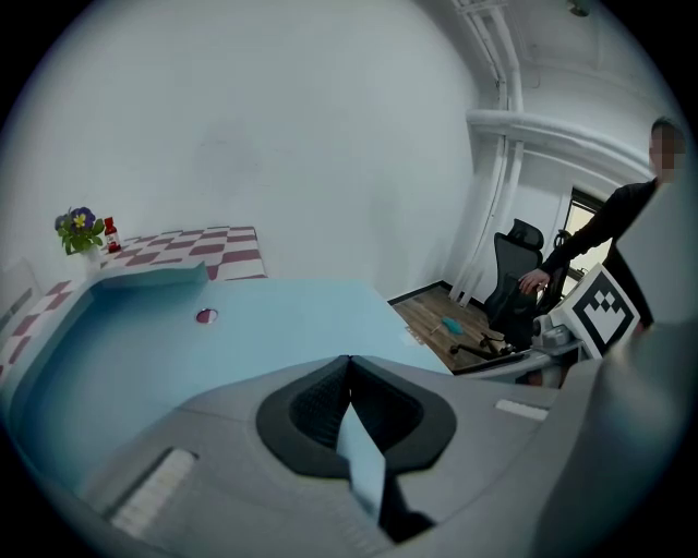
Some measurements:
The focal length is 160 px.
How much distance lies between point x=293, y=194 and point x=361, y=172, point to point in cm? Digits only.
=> 36
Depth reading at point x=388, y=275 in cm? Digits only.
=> 126
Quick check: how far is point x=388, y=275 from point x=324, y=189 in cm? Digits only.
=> 81
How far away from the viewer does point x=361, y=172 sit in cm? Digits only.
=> 73
